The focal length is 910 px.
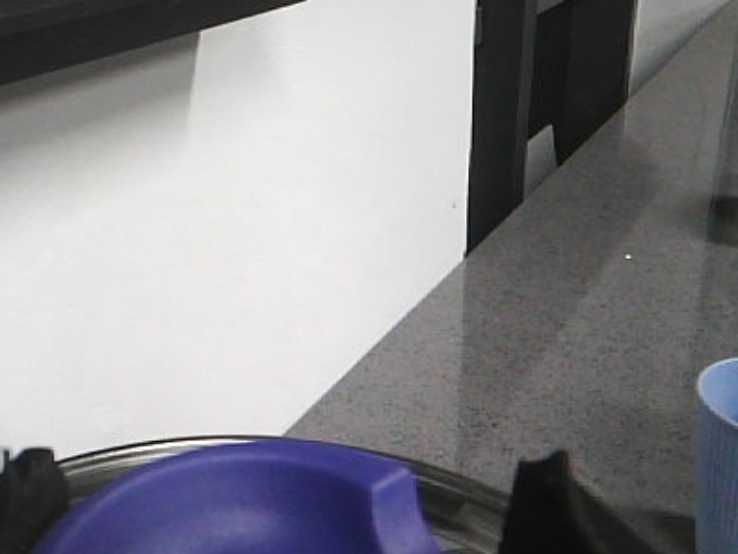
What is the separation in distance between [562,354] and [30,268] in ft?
1.50

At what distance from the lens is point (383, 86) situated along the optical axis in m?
0.65

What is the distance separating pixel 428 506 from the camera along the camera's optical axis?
18.5 centimetres

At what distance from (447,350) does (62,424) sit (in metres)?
0.37

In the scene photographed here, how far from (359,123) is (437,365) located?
0.658 ft

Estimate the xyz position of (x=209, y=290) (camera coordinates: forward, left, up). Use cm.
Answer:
(50.1, 8.8, -0.8)

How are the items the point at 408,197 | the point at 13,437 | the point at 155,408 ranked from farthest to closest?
the point at 408,197 > the point at 155,408 > the point at 13,437

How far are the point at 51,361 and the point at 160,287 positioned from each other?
0.08 meters

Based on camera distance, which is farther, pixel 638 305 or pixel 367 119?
pixel 638 305

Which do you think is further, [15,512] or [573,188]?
[573,188]

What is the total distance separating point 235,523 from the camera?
0.353 feet

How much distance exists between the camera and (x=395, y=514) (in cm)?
11.0

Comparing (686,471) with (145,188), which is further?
(686,471)

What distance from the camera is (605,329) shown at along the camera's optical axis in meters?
0.76

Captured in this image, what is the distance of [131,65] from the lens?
1.341ft

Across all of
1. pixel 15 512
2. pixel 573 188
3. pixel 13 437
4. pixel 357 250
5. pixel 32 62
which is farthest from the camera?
pixel 573 188

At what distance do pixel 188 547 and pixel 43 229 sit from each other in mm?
305

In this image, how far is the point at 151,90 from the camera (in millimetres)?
425

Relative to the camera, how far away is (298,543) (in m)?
0.11

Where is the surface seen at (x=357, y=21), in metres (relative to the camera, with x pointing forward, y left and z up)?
(0.590, 0.007, 0.165)

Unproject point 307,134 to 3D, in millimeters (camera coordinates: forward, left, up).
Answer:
(562, 38, 88)

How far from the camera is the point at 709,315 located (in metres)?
0.78

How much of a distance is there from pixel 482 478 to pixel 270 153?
24.4cm
